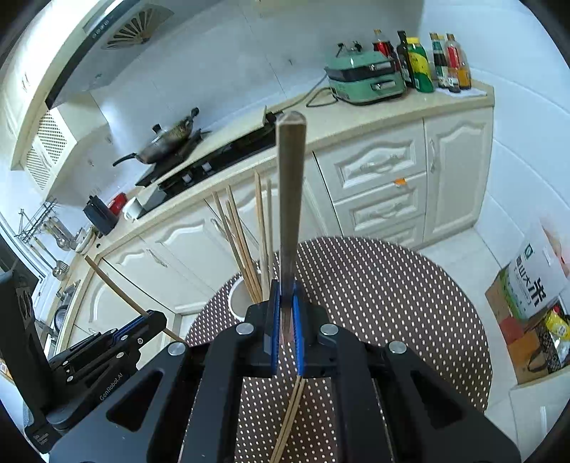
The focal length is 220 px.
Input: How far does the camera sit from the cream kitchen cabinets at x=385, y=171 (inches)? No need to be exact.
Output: 27
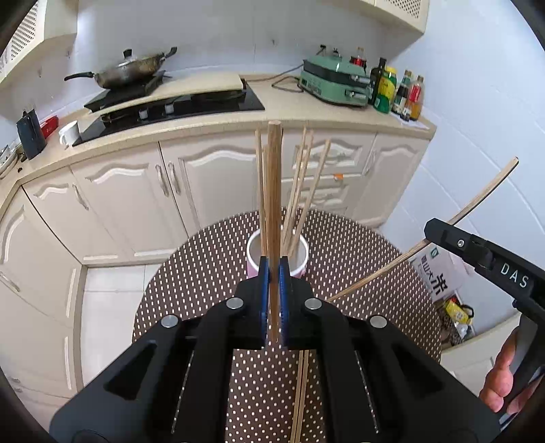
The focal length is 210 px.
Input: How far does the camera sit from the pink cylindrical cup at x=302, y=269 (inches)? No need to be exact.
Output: 10
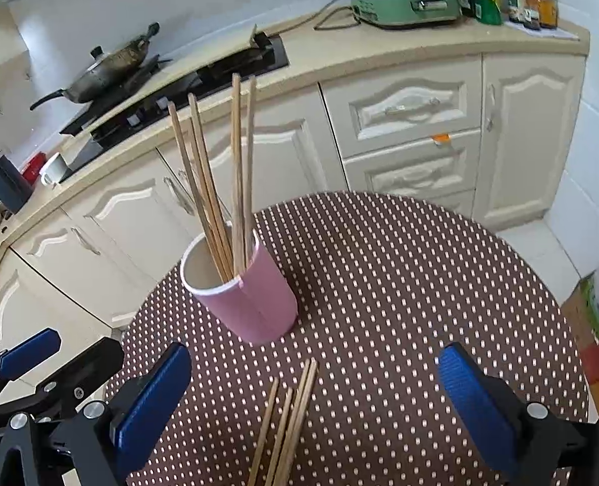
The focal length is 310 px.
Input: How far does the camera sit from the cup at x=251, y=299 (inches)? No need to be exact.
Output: 10
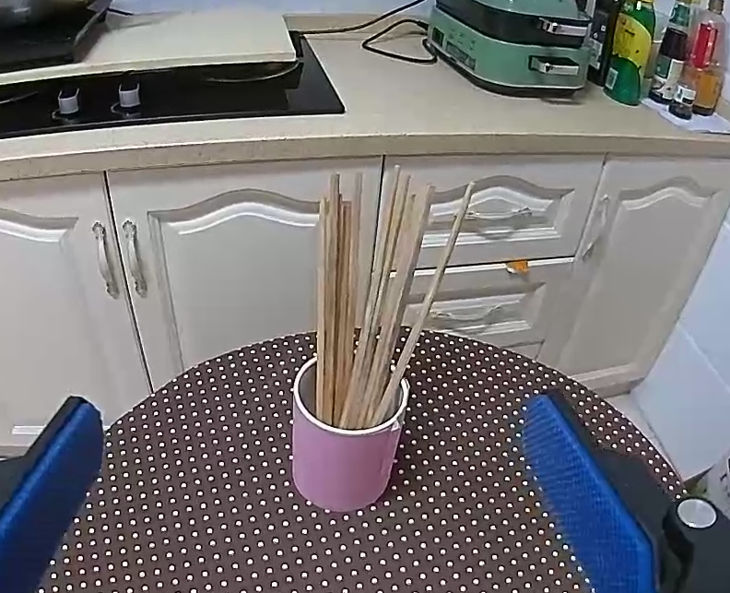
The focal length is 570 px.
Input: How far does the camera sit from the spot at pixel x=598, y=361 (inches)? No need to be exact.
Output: 51
